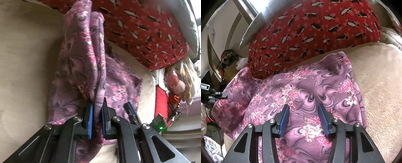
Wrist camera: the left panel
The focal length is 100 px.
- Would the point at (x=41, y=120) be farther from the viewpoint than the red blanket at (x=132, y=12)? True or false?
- false
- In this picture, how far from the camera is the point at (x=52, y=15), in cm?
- The camera is 20.7cm from the point at (x=52, y=15).
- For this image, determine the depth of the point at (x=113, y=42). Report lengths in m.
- About 0.414m from the camera.
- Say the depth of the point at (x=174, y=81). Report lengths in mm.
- It's 673mm away.
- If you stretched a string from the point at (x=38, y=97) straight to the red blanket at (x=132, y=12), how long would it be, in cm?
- I get 38.0cm.
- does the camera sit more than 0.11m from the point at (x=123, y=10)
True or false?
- true
